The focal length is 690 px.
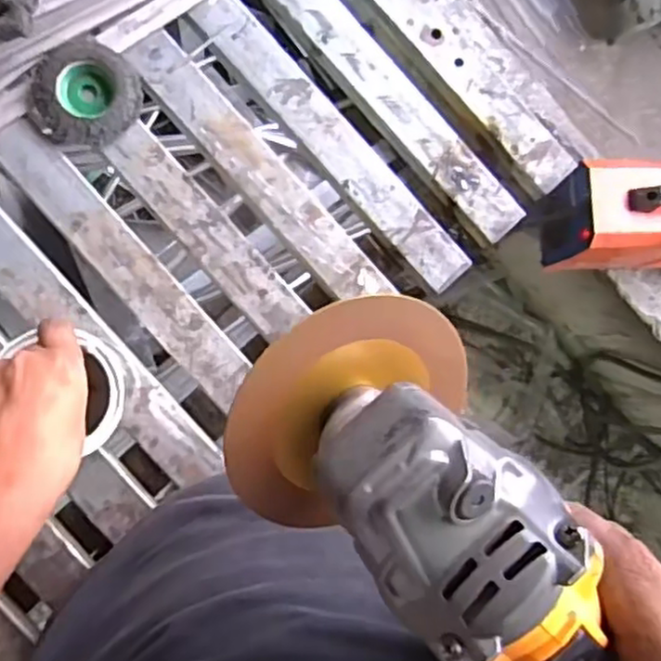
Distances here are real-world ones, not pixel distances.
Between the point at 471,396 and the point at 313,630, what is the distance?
1.288m

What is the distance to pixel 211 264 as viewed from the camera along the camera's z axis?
2.133ft

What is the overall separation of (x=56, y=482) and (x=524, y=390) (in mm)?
1252

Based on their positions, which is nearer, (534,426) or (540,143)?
(540,143)

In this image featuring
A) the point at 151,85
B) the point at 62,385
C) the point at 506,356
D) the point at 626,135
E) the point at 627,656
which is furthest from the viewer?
the point at 506,356

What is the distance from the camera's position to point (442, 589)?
9.15 inches

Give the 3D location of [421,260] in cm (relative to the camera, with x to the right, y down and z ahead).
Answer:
(8.9, -6.9, 68.3)

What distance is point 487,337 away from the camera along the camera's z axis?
155.2 centimetres

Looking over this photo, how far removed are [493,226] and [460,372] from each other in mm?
443

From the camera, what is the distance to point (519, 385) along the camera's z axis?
155.2 cm

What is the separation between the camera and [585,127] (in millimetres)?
1350

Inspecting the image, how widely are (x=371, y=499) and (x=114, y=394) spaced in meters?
0.362

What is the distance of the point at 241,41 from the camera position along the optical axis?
66.4 cm

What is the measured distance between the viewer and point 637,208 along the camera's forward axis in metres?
1.030

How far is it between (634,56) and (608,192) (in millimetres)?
533

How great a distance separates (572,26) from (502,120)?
2.767ft

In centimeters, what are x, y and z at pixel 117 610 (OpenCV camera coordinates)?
(-12.2, 16.0, 39.6)

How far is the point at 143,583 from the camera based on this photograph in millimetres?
403

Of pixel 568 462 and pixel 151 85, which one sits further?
pixel 568 462

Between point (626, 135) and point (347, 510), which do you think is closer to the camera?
point (347, 510)

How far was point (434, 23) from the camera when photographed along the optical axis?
0.698 metres

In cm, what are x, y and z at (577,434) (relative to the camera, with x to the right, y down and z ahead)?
(56.2, 23.7, 160.5)

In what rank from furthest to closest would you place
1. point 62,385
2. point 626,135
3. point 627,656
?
point 626,135
point 62,385
point 627,656
